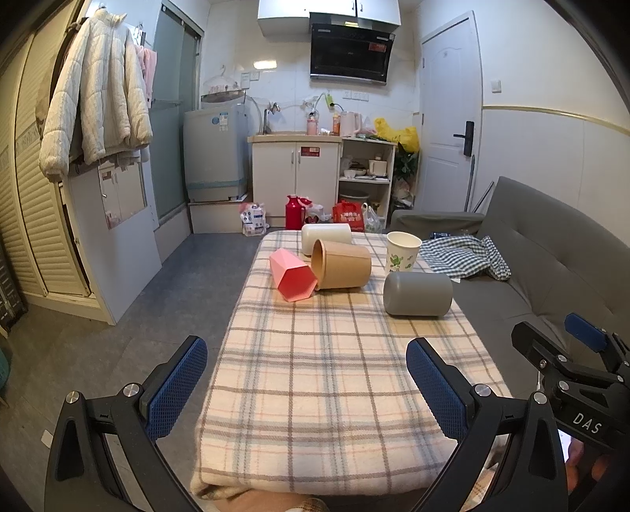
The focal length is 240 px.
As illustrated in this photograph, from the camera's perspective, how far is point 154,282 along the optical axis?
4.317ft

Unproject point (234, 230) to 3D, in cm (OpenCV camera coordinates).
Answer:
(-61.1, -33.6, 199.4)

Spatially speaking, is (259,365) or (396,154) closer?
(259,365)

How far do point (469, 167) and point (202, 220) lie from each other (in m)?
2.13

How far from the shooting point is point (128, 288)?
108.8 cm

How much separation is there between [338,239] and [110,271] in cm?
114.0

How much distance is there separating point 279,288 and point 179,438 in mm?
645

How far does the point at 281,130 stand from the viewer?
2009mm

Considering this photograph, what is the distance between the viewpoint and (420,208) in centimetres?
204.6

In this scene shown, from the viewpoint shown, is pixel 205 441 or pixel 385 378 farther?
pixel 385 378

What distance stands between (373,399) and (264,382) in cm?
13.0

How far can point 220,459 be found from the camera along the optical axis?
17.2 cm

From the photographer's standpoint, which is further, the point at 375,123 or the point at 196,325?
the point at 375,123

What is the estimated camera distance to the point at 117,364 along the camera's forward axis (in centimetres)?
75.6

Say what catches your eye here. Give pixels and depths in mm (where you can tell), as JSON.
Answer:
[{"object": "white cup", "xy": [326, 236]}, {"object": "pink hexagonal cup", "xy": [293, 275], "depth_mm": 379}, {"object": "grey cup", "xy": [418, 294], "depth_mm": 337}, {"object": "tan cup", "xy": [342, 264], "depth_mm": 388}, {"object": "plaid-covered table", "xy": [334, 374], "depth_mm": 276}]

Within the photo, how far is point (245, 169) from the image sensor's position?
74.98 inches

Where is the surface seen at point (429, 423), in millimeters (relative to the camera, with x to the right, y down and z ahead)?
(138, 172, 205)

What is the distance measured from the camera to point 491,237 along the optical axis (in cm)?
95.5
